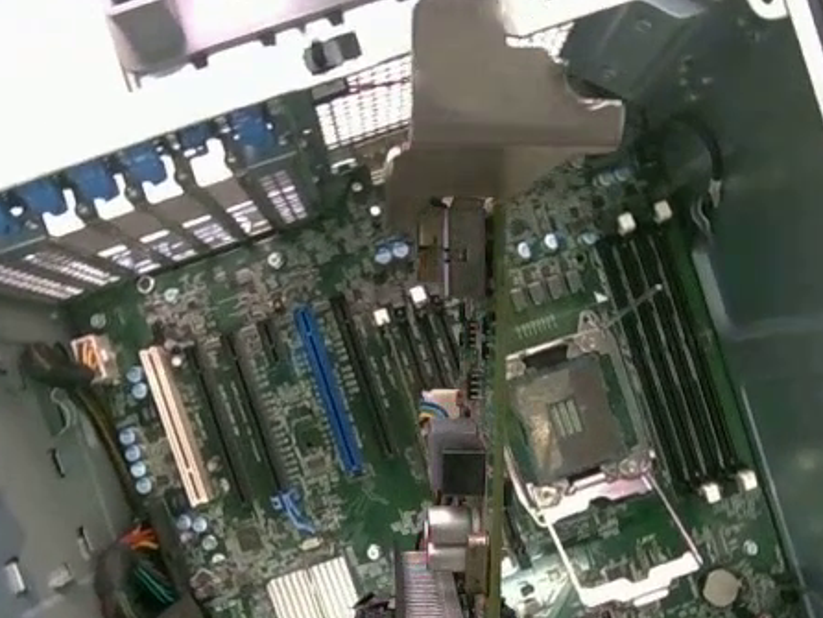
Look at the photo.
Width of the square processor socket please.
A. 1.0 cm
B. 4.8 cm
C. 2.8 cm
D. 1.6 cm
B. 4.8 cm
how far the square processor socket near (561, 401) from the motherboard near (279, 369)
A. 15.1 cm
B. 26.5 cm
A. 15.1 cm
